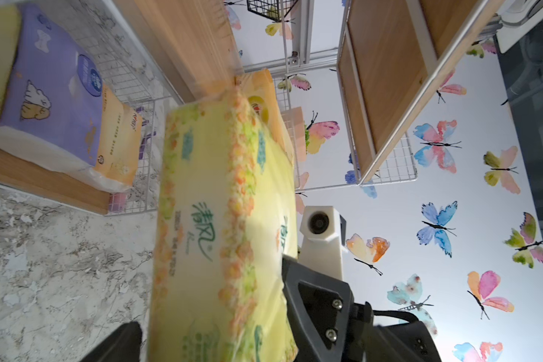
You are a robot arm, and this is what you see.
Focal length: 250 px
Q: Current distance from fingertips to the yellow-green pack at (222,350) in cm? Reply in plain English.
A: The gap is 1.6 centimeters.
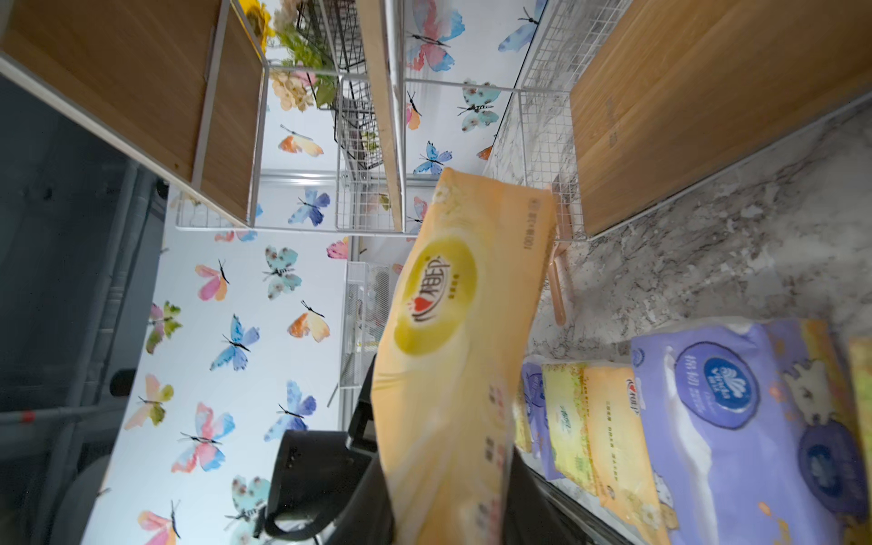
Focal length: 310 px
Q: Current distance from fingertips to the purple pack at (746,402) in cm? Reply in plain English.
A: The gap is 17.4 centimeters.
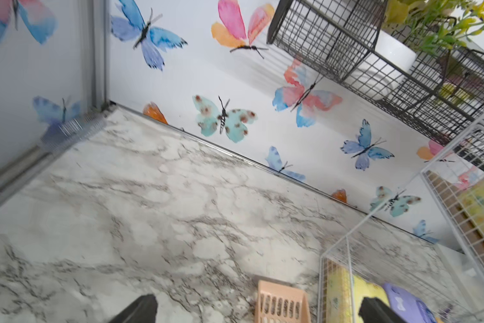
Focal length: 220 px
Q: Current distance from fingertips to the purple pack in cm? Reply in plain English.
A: The gap is 39.1 centimeters.
